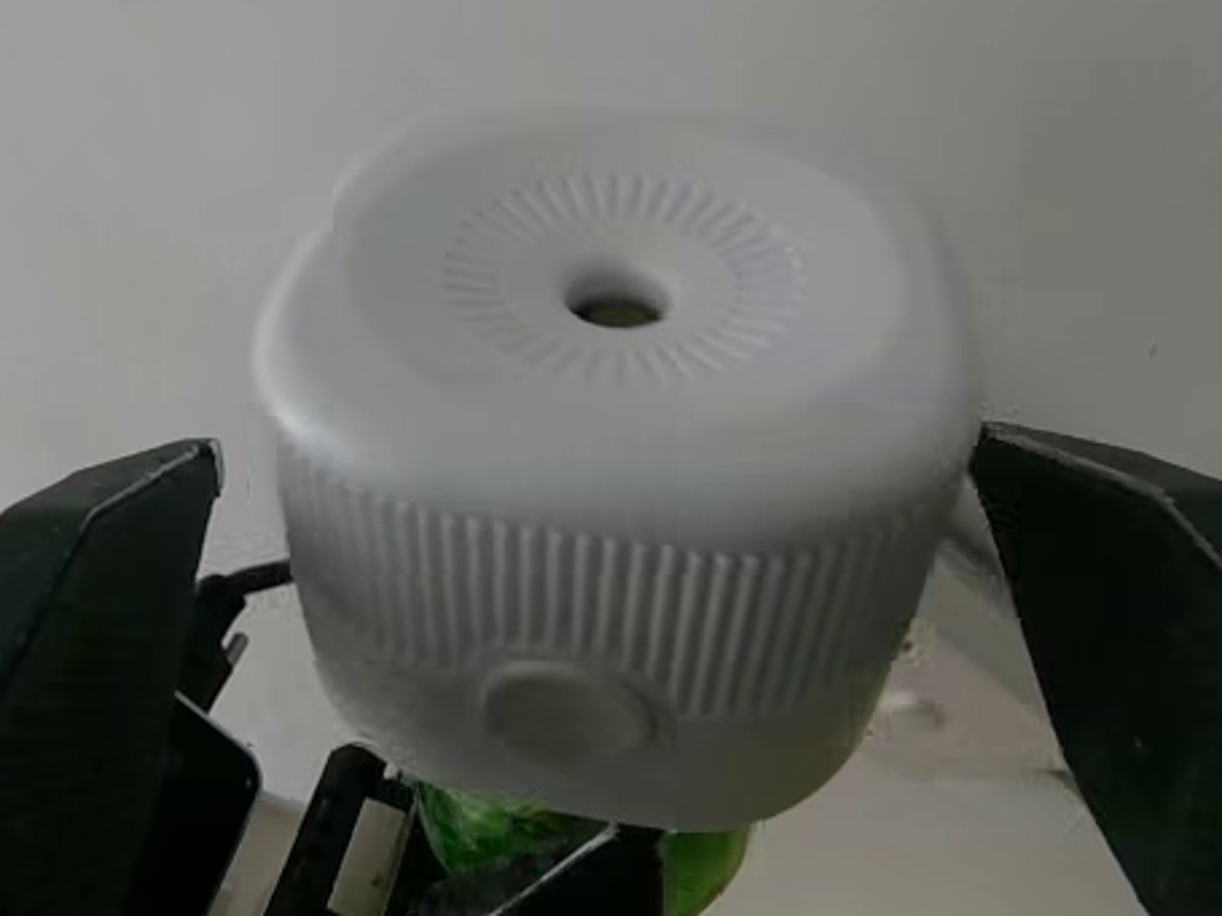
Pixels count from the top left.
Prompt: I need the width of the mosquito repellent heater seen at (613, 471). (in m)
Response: 0.054 meters

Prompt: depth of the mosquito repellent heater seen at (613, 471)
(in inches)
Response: 2.9 inches

